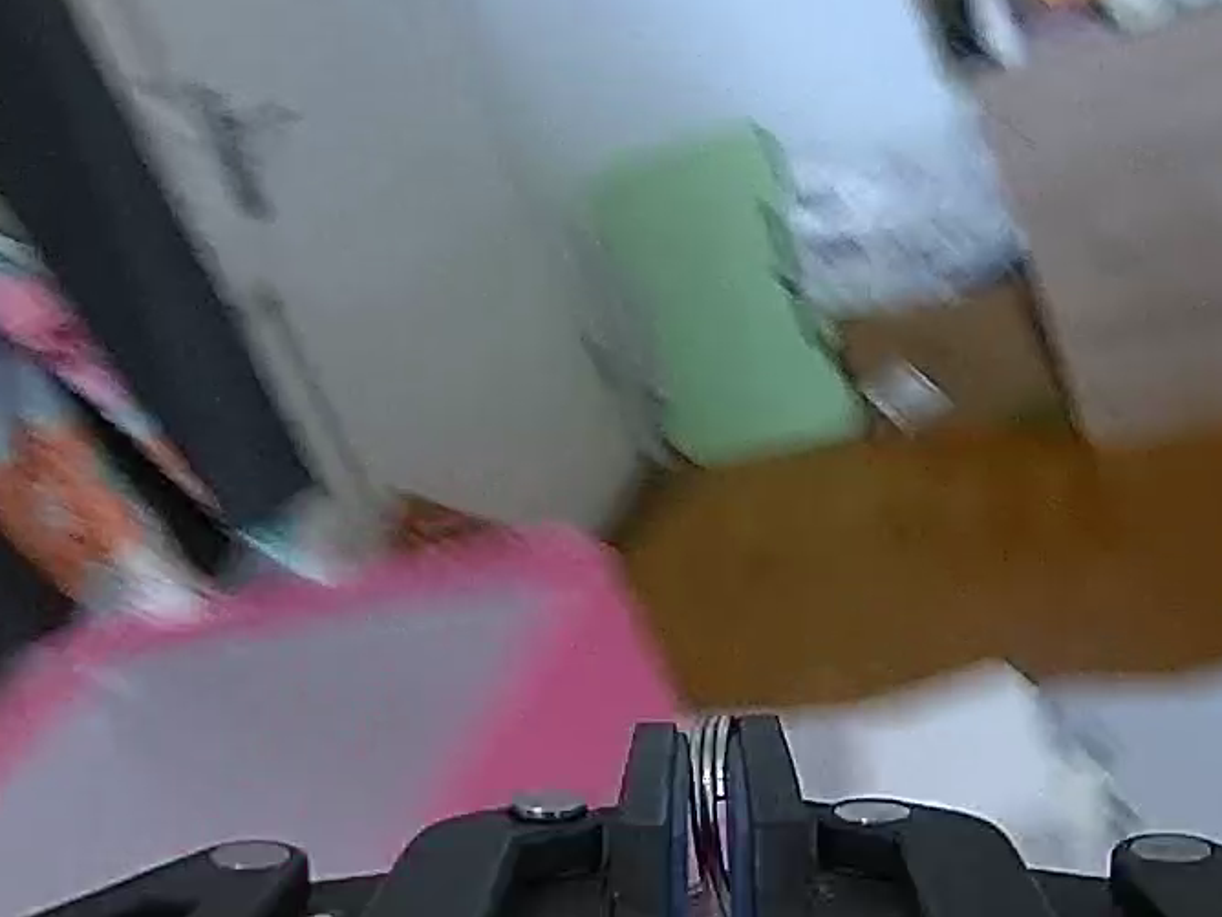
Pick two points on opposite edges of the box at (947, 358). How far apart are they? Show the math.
Actual size ≈ 21.1 cm
Endpoints: (934, 304), (964, 425)
Apparent size = √((964 - 934)² + (425 - 304)²) = 125 px
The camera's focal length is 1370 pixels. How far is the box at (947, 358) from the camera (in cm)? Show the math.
Depth = focal length × actual size / apparent size = 1370 × 21.1 / 125 = 231.3 cm
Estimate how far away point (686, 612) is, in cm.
209.3
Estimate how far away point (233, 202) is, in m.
1.75
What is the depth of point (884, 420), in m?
2.40
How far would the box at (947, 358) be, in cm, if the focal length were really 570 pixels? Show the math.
Depth = focal length × actual size / apparent size = 570 × 21.1 / 125 = 96.2 cm
